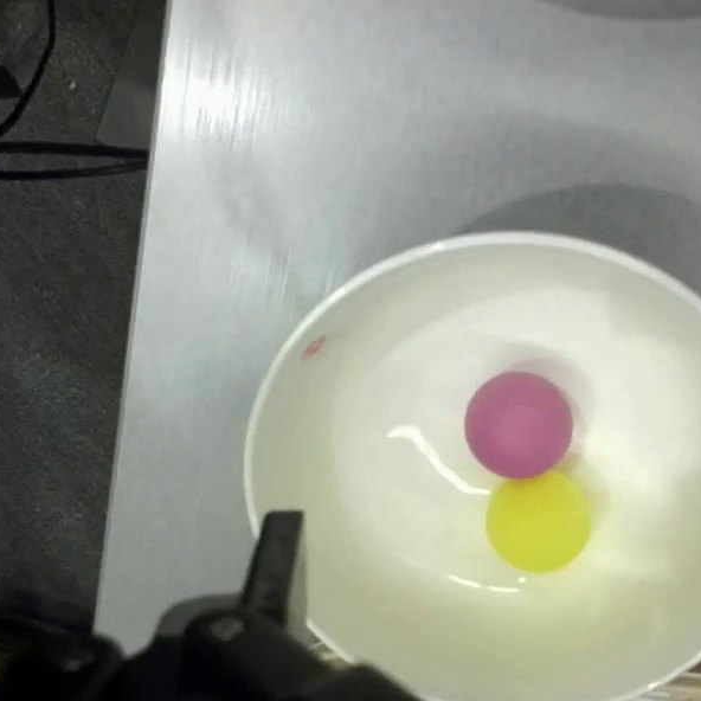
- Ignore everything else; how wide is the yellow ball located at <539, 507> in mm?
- 40 millimeters
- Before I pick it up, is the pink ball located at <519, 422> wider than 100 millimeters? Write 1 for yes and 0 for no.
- 0
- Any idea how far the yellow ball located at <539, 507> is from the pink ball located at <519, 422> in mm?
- 35 millimeters
